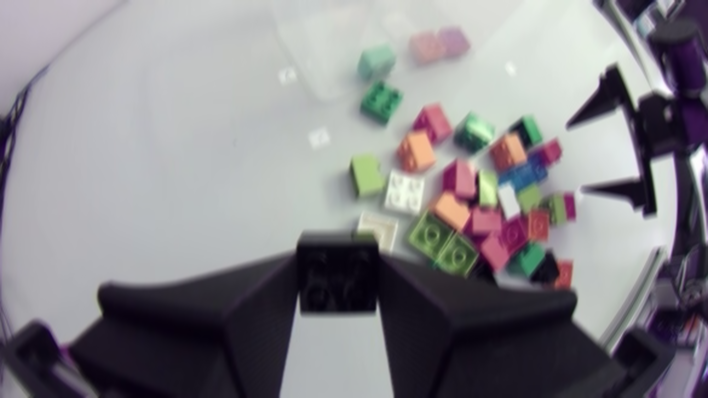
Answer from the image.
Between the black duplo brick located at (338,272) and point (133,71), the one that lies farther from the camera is point (133,71).
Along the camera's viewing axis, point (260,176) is two hundred forty-five millimetres out.
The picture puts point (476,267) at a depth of two hundred twenty-eight millimetres.
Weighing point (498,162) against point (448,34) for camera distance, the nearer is point (448,34).
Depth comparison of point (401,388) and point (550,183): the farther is point (550,183).
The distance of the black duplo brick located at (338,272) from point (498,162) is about two hundred thirty-seven millimetres.
